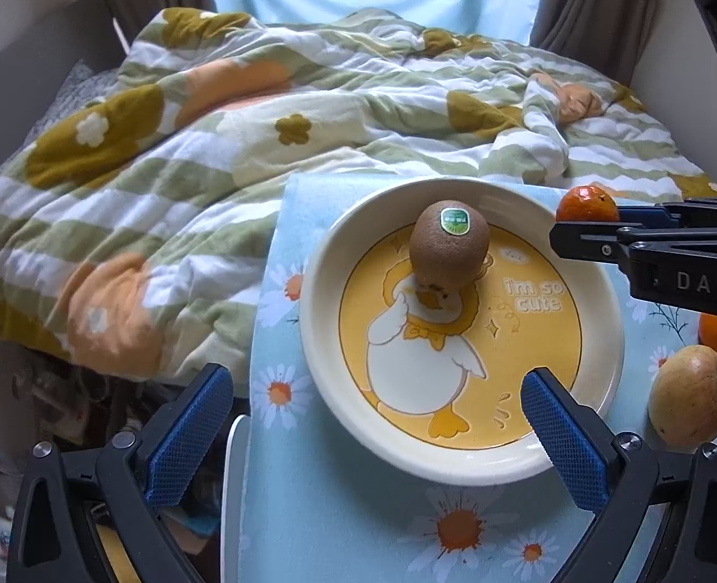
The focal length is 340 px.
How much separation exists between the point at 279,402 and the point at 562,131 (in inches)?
32.11

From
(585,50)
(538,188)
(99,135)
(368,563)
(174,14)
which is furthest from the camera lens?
(585,50)

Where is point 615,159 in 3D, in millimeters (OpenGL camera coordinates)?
(587, 294, -582)

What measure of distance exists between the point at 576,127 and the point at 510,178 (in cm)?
45.2

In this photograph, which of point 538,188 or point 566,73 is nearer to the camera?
point 538,188

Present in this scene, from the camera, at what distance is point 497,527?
0.150m

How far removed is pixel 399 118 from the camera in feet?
1.919

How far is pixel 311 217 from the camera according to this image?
26.0cm

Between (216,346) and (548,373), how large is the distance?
1.267ft

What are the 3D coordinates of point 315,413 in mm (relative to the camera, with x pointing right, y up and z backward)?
(-25, -70, -189)

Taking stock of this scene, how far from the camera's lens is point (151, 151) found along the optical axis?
545 mm

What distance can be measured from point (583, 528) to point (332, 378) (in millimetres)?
186

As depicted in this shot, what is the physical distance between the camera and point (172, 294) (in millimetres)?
427

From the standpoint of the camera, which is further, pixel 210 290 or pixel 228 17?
pixel 228 17

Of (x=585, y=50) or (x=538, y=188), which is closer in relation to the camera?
(x=538, y=188)

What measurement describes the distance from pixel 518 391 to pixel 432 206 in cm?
12.9

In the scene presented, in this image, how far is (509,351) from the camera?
0.645 feet

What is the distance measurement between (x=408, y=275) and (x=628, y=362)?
18.0cm

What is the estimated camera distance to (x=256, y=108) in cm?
55.9

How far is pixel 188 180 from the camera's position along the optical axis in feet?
1.673

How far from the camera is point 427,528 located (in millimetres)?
154

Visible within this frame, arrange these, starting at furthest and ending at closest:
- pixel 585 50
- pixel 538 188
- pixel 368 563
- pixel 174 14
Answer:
pixel 585 50 > pixel 174 14 > pixel 538 188 > pixel 368 563

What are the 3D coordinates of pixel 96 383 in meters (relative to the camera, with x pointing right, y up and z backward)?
(-0.683, -0.251, -0.679)
